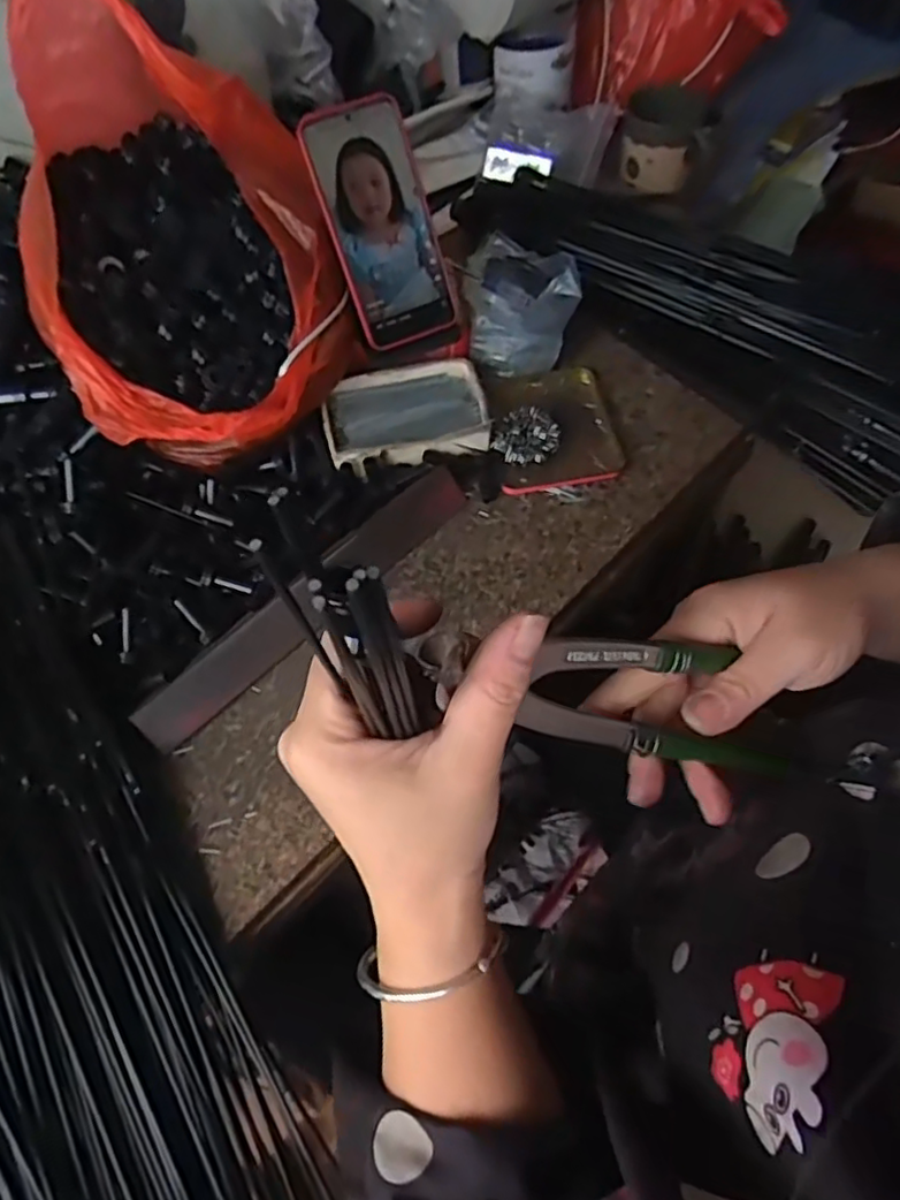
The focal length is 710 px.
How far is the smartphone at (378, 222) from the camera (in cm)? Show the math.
Edge pixels: (342, 103), (422, 342)
Physical span parallel to the image plane ≈ 19.1 cm
Span in the image = √((422 − 342)² + (342 − 103)²) = 252 px
Distance = focal length × physical span ÷ span in the image = 710 × 19.1 ÷ 252 = 53.8 cm
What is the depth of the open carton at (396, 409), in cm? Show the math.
Edge pixels: (324, 433), (487, 402)
Physical span parallel to the image plane ≈ 13.5 cm
Span in the image = √((487 − 324)² + (433 − 402)²) = 166 px
Distance = focal length × physical span ÷ span in the image = 710 × 13.5 ÷ 166 = 57.7 cm
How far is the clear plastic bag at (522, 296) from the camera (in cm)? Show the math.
Edge pixels: (497, 232), (497, 376)
Physical span parallel to the image plane ≈ 12.7 cm
Span in the image = 376 − 232 = 144 px
Distance = focal length × physical span ÷ span in the image = 710 × 12.7 ÷ 144 = 62.6 cm
